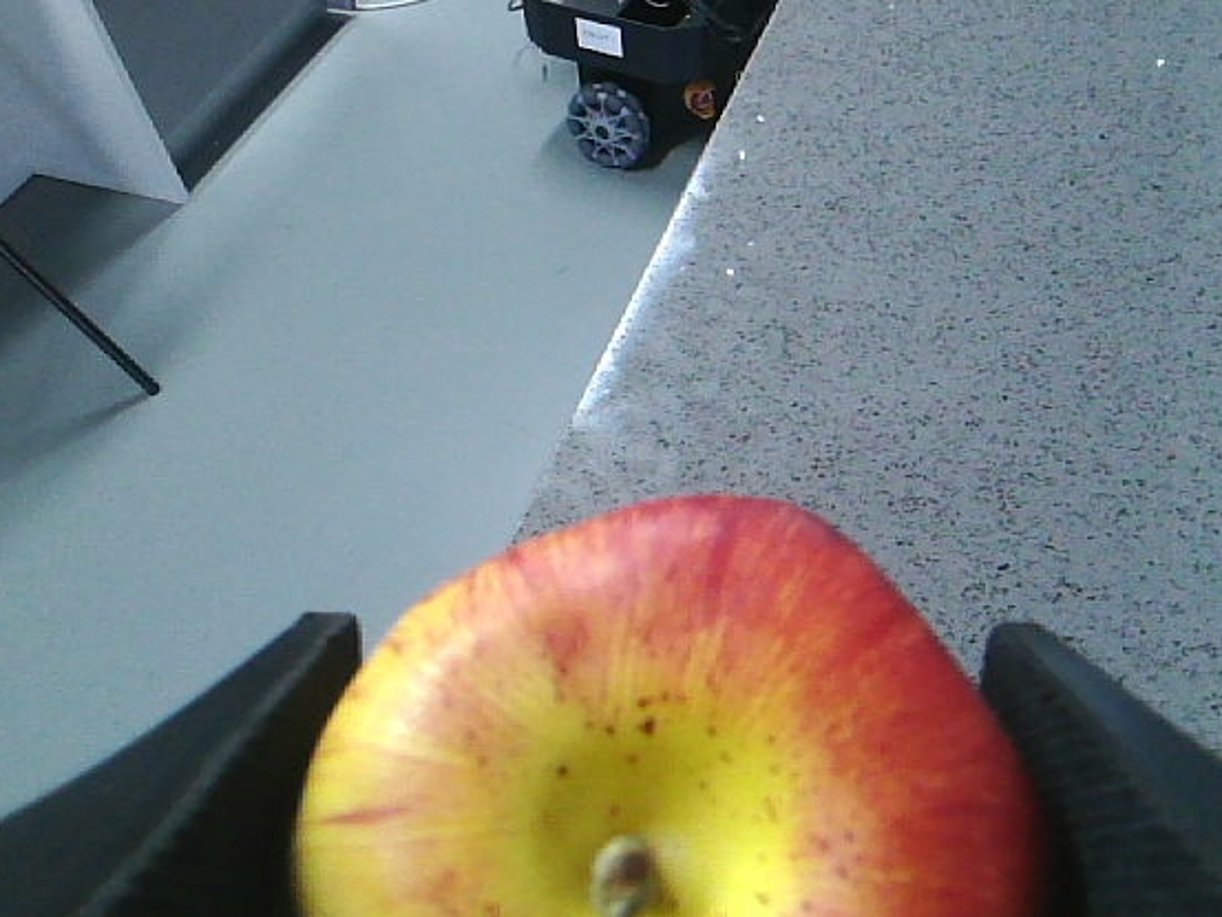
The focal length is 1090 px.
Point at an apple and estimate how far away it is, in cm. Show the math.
Location: (664, 752)
Edges: (319, 742), (1008, 742)
Apparent size = 1008 − 319 = 689 px
True size ≈ 6.1 cm
Distance = focal length × true size / apparent size = 1090 × 6.1 / 689 = 9.7 cm
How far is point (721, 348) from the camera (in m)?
0.485
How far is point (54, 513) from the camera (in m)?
1.496
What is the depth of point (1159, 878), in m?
0.076
